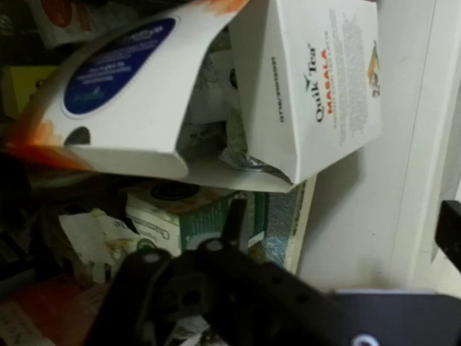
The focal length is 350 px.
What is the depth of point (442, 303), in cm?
9.2
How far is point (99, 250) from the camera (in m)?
0.301
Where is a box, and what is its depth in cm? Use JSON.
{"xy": [176, 210], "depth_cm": 28.1}
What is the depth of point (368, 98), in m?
0.242
